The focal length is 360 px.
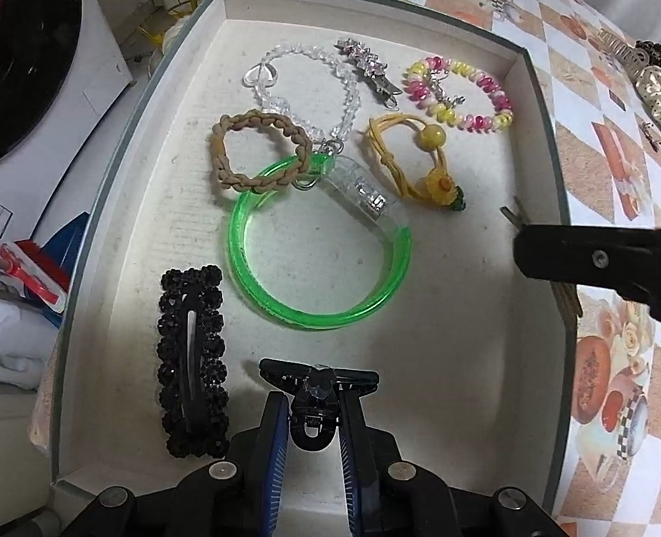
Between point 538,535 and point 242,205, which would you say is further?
point 242,205

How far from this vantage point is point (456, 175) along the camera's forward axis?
0.601 ft

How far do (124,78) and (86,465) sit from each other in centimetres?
104.3

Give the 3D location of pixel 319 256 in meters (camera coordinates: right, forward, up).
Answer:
(-0.005, 0.159, 0.005)

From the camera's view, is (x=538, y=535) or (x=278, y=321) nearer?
(x=538, y=535)

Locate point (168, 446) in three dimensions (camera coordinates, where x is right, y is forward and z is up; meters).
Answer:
(-0.068, 0.125, -0.073)

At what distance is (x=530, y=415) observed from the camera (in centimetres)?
14.6

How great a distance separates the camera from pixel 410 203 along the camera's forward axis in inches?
6.81

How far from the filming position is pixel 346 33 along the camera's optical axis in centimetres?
20.8

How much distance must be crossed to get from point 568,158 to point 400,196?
0.156 metres

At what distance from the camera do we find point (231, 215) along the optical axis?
0.494 feet

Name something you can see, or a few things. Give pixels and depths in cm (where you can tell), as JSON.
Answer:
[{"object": "shallow white tray", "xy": [538, 157], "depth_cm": 17.8}, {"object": "clear bead bracelet", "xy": [311, 82]}, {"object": "tan braided ring", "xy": [258, 154]}, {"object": "black beaded clip", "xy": [193, 372], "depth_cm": 13.3}, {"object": "sunflower", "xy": [418, 163], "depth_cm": 18.0}, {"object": "green bangle", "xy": [320, 239]}]

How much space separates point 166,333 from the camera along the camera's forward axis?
0.137 meters

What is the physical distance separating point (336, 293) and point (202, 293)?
0.058 meters

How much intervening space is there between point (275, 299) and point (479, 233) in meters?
0.109

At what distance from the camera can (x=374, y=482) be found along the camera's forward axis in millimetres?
70

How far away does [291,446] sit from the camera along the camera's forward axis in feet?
0.449

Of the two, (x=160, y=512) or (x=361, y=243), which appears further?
(x=361, y=243)
